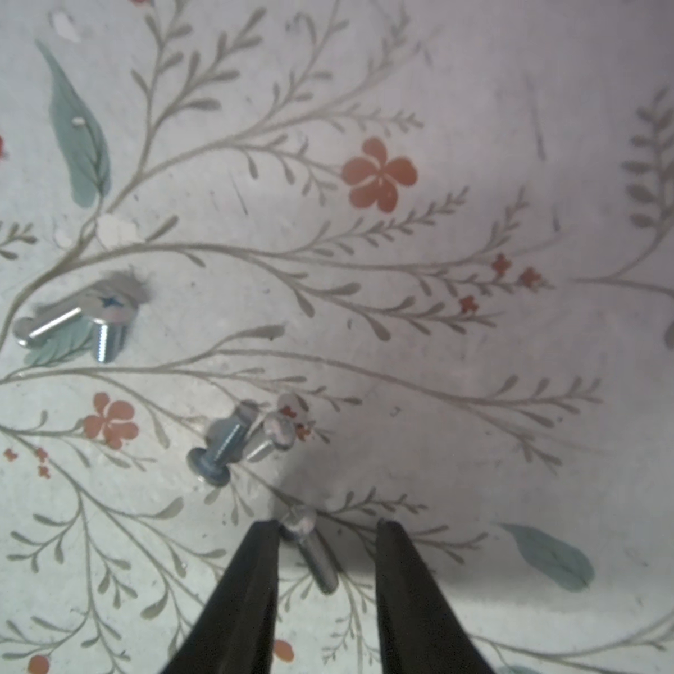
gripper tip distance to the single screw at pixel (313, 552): 9mm
